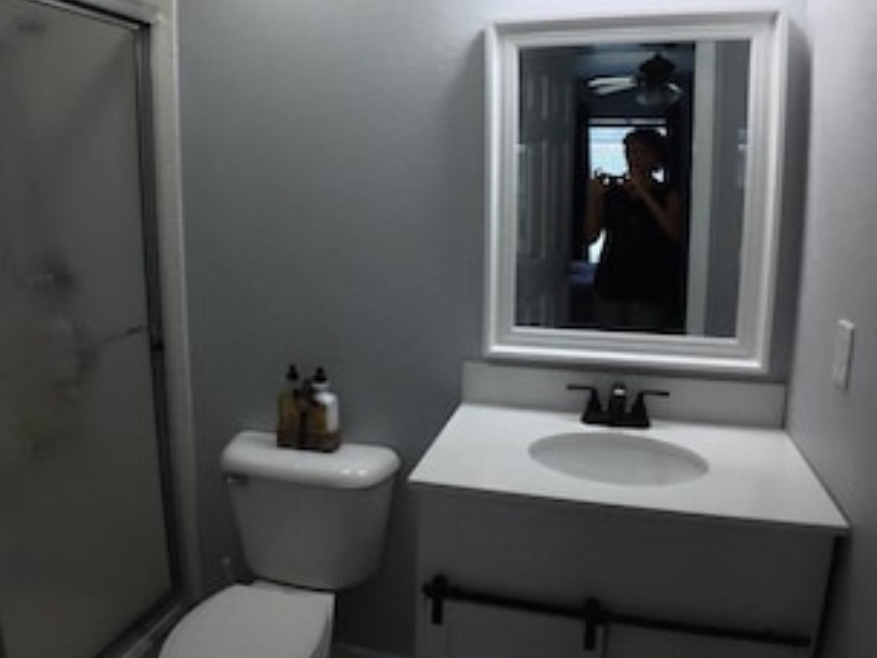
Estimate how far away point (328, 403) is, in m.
1.78
